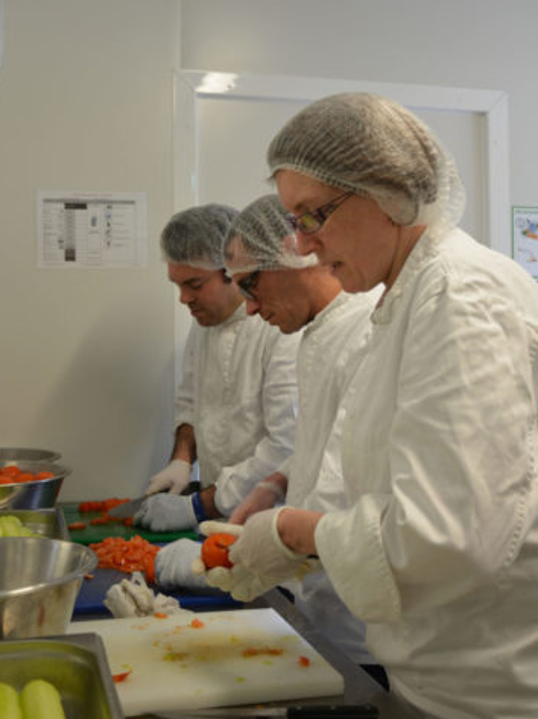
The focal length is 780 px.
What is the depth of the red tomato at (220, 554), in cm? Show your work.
Edge pixels: (218, 532), (218, 568)
Real size parallel to the image plane ≈ 5.8 cm
Size in pixels = 568 - 532 = 36 px
Distance = focal length · real size / size in pixels = 780 · 5.8 / 36 = 125.7 cm
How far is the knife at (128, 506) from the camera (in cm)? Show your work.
Edge pixels: (108, 515), (148, 497)
Real size parallel to the image plane ≈ 13.6 cm
Size in pixels = √((148 - 108)² + (515 - 497)²) = 44 px
Distance = focal length · real size / size in pixels = 780 · 13.6 / 44 = 241.1 cm
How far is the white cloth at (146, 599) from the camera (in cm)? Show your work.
Edge pixels: (104, 606), (177, 600)
Real size parallel to the image plane ≈ 13.4 cm
Size in pixels = √((177 - 104)² + (606 - 600)²) = 73 px
Distance = focal length · real size / size in pixels = 780 · 13.4 / 73 = 143.2 cm
